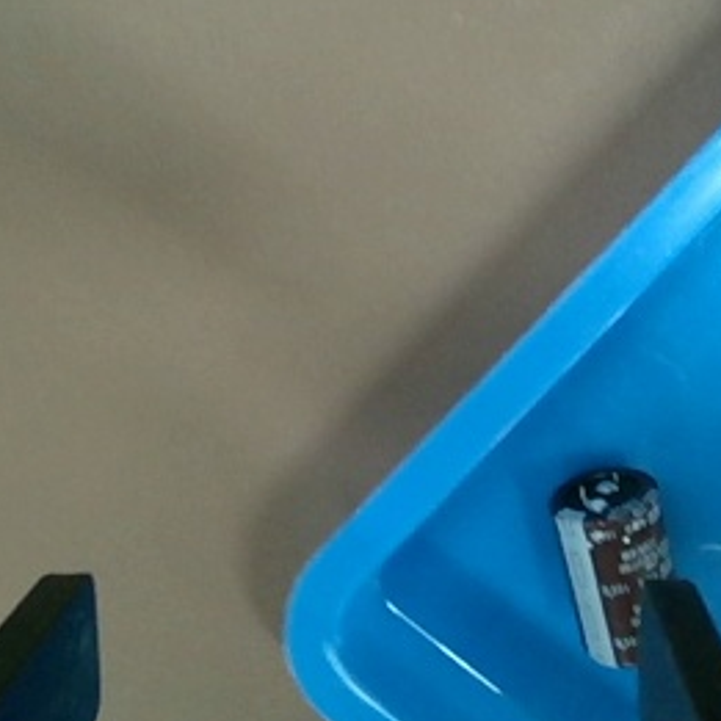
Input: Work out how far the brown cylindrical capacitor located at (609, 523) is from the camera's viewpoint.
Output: 0.279 meters
